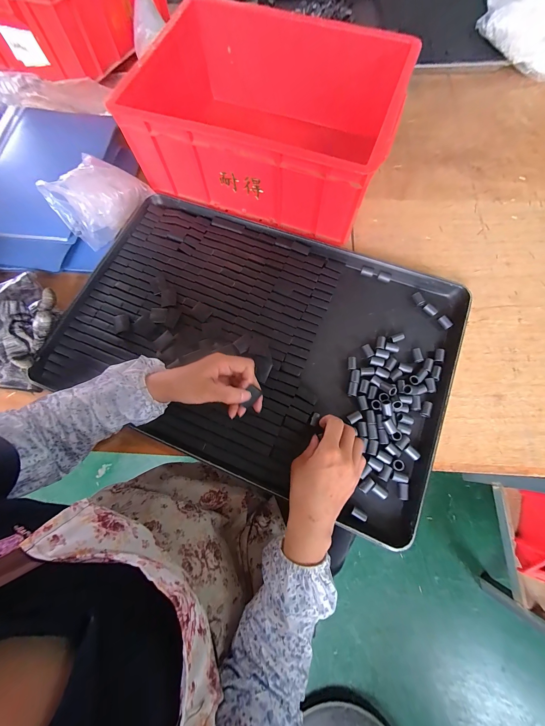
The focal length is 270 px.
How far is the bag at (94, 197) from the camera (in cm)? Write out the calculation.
Opposite edges: (37, 181), (110, 243)
Real span ≈ 16.9 cm
Span in the image = √((110 − 37)² + (243 − 181)²) = 96 px
Depth = focal length × real span ÷ span in the image = 270 × 16.9 ÷ 96 = 47.5 cm
